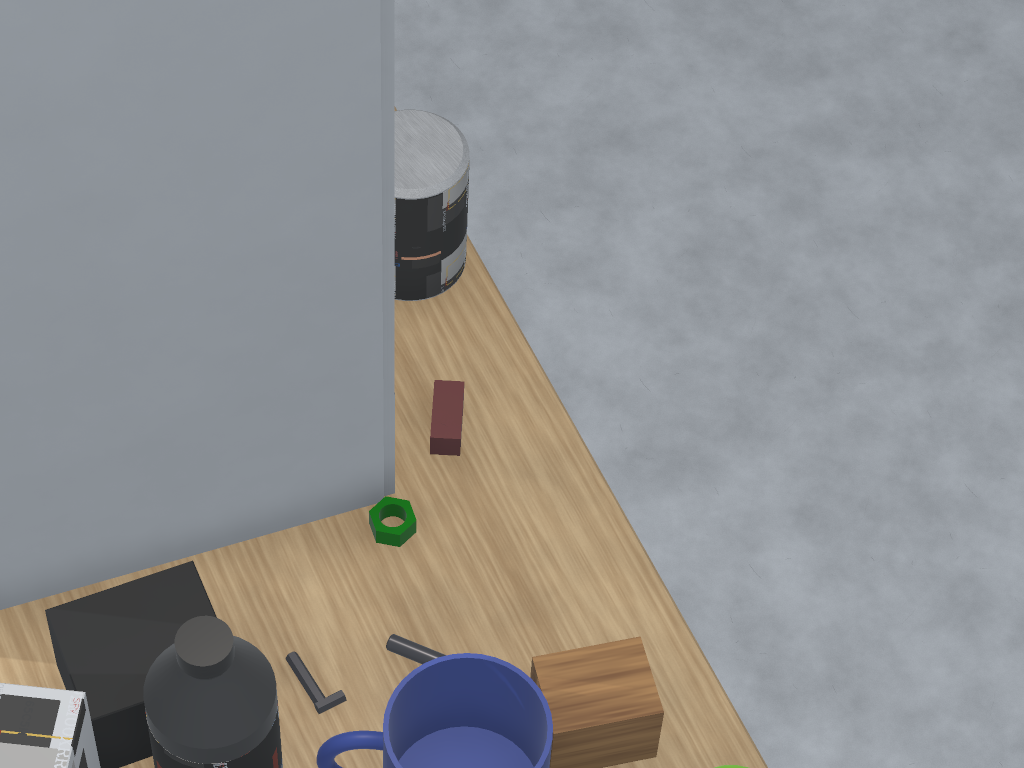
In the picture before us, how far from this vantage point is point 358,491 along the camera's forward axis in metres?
1.519

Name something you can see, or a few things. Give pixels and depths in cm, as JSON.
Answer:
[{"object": "hex key", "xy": [312, 685], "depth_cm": 145.2}, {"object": "nut", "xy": [391, 510], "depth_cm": 152.6}]

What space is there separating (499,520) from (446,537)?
3.5 cm

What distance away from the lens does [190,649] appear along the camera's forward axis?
1.280 m

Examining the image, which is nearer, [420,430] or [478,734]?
[478,734]

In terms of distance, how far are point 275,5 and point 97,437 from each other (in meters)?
0.319

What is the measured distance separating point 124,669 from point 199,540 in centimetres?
13.0

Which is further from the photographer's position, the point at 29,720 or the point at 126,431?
the point at 126,431

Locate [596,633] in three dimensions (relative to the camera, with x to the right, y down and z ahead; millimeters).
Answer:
(50, 148, 1488)

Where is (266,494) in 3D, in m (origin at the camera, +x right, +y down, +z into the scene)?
(-0.145, 0.065, 1.487)

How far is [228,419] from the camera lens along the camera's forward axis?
1.414 metres

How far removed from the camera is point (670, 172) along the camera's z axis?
2.505 m

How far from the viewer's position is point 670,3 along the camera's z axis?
8.680ft

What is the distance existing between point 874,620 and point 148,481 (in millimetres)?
944

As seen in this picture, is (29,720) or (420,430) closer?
(29,720)

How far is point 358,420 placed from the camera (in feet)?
4.792

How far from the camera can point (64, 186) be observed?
1217 millimetres

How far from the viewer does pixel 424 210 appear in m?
1.556
